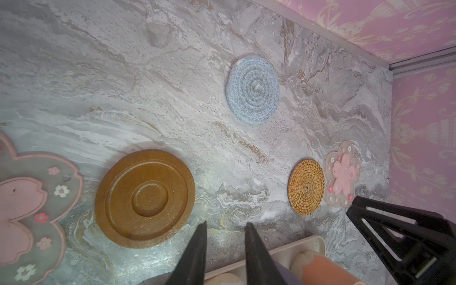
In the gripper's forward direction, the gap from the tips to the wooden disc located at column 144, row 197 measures 8 centimetres.
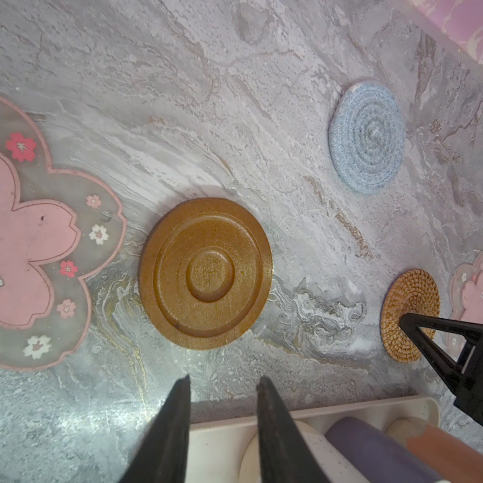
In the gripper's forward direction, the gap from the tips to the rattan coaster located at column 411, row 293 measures 20 centimetres.
